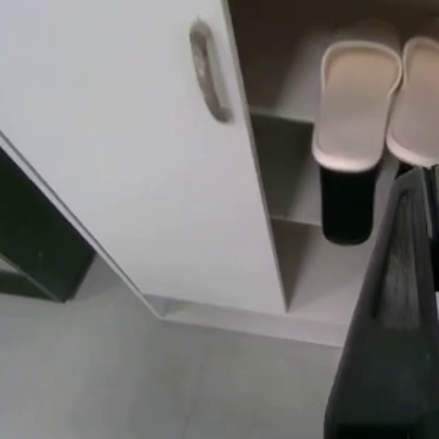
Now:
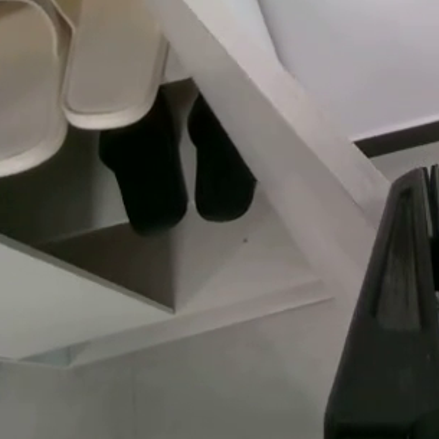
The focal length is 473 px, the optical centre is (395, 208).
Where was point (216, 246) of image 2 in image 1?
[339, 271]
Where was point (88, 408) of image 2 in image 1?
[161, 363]
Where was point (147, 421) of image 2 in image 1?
[208, 398]
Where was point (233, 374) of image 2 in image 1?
[301, 391]
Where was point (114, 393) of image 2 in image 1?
[189, 360]
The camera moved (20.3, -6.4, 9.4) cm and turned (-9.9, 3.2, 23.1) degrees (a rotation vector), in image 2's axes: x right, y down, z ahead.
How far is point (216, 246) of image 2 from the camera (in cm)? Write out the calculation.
Same point in image 1: (339, 271)
Lens distortion: small
With the camera's turn undone = (339, 271) rotated by (9.9, -3.2, -23.1) degrees = (326, 213)
Parallax in x = 326 - 216 = 110 px
Pixels from centre = 326 - 395 = -69 px
Depth = (focal length × move right - pixels from centre × move ahead) / parallax = (473 × 20.3 - (-69) × 9.4) / 110 = (9601.9 - (-648.6)) / 110 = 10250.5 / 110 = 93.2 cm
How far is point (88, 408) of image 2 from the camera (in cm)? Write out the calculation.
Same point in image 1: (161, 363)
Lens distortion: small
With the camera's turn undone = (161, 363) rotated by (9.9, -3.2, -23.1) degrees = (204, 362)
Parallax in x = 204 - 88 = 116 px
Pixels from centre = 204 - 395 = -191 px
Depth = (focal length × move right - pixels from centre × move ahead) / parallax = (473 × 20.3 - (-191) × 9.4) / 116 = (9601.9 - (-1795.4)) / 116 = 11397.3 / 116 = 98.3 cm
